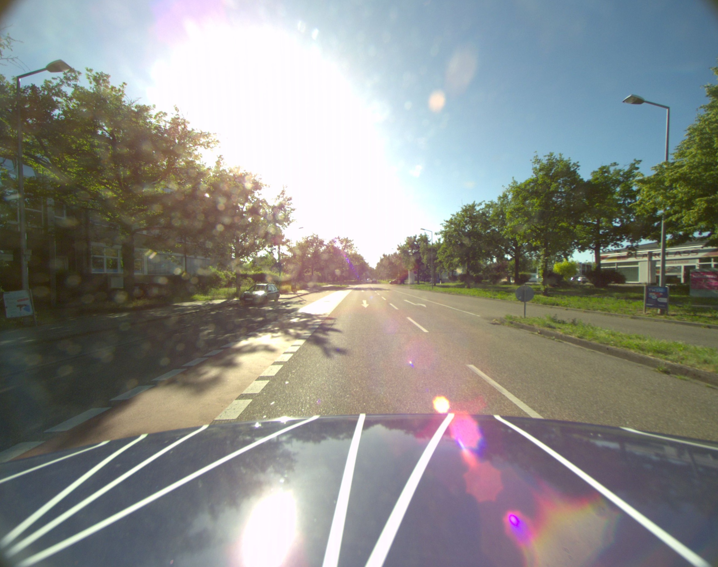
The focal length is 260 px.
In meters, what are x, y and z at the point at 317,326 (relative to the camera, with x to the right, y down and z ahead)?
(-1.52, 1.58, 9.66)

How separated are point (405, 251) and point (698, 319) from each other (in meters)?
42.1

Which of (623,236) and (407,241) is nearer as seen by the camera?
(623,236)

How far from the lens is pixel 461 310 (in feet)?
45.5

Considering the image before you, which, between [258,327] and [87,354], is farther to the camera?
[258,327]

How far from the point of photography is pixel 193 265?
31.5 meters

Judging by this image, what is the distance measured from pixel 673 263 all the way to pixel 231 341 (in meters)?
40.6

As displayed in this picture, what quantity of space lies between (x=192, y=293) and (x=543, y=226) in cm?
2652

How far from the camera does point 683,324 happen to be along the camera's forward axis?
9.12 meters

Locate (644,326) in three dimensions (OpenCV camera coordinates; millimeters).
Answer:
(10539, 1574, 9473)

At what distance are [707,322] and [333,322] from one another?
13.4 m

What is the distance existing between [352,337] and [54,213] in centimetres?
2260

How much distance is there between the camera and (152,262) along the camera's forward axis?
83.4 feet

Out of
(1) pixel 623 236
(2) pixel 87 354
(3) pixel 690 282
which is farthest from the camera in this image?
(1) pixel 623 236

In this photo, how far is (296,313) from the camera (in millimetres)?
13725

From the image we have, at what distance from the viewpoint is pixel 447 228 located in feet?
104

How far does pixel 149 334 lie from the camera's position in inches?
351

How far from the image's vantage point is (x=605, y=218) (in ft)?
63.2

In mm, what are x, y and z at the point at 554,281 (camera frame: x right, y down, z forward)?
(21943, -209, 28901)

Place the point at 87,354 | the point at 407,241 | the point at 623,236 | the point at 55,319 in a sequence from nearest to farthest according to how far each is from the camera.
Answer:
the point at 87,354, the point at 55,319, the point at 623,236, the point at 407,241

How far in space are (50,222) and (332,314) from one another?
19738mm

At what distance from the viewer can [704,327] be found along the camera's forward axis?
8.61 metres
